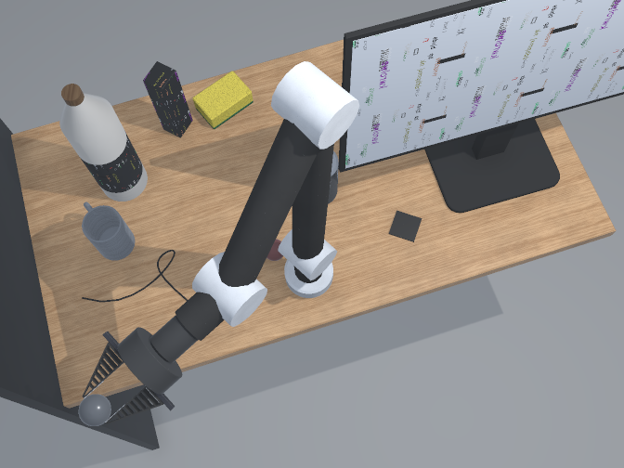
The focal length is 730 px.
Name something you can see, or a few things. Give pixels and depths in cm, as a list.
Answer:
- mug [105, 227]: 132.6 cm
- tile [405, 226]: 132.8 cm
- monitor [503, 83]: 109.5 cm

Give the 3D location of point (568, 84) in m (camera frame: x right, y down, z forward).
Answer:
(0.407, -0.237, 1.165)

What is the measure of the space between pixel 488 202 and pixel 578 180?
0.18m

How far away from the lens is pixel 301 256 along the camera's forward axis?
114.1cm

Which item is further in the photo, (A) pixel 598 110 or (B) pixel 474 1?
(A) pixel 598 110

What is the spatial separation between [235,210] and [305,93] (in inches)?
24.11

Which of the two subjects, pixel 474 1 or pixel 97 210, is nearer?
pixel 474 1

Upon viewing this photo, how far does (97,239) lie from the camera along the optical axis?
1.31 meters

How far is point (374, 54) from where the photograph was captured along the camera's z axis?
3.023 feet

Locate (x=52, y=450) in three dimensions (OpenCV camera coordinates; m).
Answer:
(-0.693, 0.579, 1.933)

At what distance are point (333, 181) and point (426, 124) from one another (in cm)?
20.4

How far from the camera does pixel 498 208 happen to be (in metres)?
1.34

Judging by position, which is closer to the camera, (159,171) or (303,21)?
(159,171)

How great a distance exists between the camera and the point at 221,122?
1.40 m

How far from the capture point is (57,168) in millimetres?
1386

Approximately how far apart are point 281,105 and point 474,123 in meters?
0.52

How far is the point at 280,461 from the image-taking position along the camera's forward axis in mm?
1916

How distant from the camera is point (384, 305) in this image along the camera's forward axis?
4.247 ft
